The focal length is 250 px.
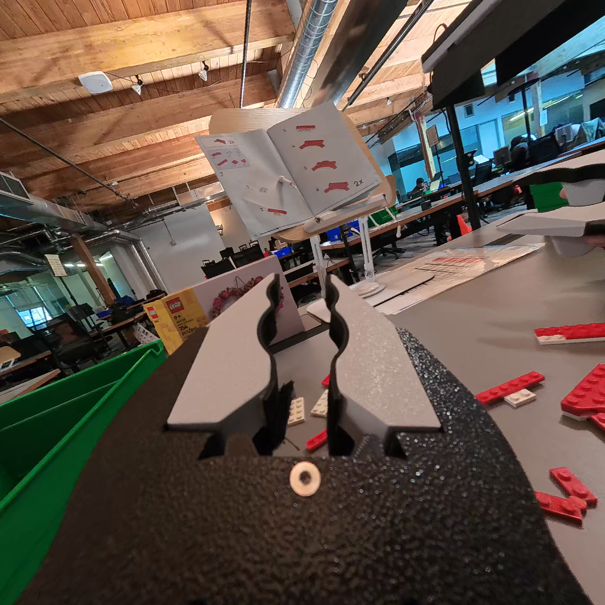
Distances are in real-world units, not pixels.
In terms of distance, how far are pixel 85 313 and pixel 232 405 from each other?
18.674ft

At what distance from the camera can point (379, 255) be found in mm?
4865

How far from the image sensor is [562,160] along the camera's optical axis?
2170 millimetres

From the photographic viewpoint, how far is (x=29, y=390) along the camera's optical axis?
1681mm

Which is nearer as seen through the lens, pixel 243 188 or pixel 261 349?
pixel 261 349

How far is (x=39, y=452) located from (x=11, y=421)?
4.4 centimetres

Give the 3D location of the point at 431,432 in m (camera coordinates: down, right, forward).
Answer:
(0.032, 0.032, 0.062)

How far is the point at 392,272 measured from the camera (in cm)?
58.0

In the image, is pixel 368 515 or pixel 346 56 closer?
pixel 368 515

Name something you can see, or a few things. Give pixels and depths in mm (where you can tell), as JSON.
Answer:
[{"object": "red-over-white strip", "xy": [571, 333], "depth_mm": 207}, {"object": "thin red plate", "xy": [316, 439], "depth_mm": 201}, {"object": "green plastic bin", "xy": [59, 435]}, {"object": "grey tabletop", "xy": [491, 327], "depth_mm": 264}, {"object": "wide red wedge plate", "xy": [586, 393], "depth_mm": 155}, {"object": "red angled plate assembly", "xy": [569, 505], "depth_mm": 114}]

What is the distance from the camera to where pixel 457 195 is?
7.222 ft

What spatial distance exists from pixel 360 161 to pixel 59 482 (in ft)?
1.61

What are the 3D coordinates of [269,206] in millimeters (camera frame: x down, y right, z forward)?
(-145, -50, 382)

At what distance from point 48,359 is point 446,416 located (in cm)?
484.6

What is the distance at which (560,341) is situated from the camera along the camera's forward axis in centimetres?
21.0

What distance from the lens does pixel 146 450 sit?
0.189 ft

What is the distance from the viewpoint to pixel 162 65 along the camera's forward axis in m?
2.70
